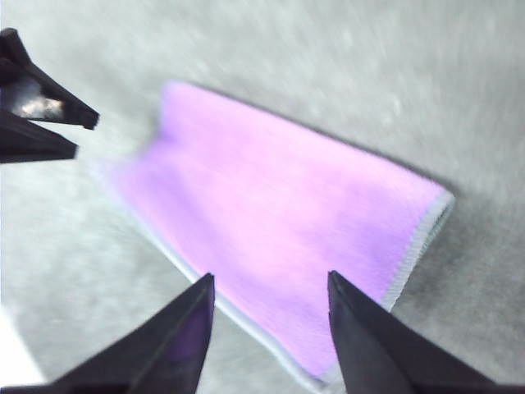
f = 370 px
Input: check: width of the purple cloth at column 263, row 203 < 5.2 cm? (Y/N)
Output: N.
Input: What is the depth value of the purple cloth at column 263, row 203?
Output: 24.9 cm.
